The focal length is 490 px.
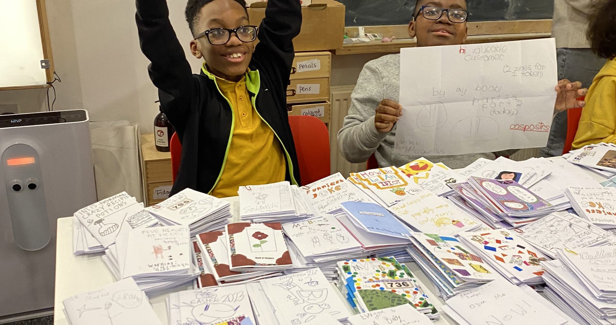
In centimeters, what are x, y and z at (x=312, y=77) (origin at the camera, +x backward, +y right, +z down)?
(-261, 2, -46)

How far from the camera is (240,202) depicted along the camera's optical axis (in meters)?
1.29

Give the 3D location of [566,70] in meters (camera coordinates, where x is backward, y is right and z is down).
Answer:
(-2.76, 1.46, -0.52)

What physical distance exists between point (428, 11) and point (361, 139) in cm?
55

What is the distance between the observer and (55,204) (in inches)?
81.0

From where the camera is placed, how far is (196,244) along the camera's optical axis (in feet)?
3.72

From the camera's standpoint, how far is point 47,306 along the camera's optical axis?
2.13 m

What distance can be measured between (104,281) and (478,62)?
1.31 m

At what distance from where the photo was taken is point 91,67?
2.58 m

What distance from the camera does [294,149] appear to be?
1.75 m

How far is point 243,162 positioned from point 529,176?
921 millimetres

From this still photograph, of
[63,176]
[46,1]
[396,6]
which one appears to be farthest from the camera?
[396,6]

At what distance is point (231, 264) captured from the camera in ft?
3.34

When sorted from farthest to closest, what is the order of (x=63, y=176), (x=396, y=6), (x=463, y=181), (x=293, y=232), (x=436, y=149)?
(x=396, y=6)
(x=63, y=176)
(x=436, y=149)
(x=463, y=181)
(x=293, y=232)

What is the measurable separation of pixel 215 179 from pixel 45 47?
1105mm

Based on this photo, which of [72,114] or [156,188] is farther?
[156,188]

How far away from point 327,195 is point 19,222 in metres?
1.39

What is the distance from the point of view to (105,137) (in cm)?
259

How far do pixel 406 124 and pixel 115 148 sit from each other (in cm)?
165

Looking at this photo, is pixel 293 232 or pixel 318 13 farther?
pixel 318 13

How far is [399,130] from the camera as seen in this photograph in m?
1.67

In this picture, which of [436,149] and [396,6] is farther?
[396,6]

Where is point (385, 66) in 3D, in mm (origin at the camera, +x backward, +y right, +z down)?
(-1881, 300, -369)
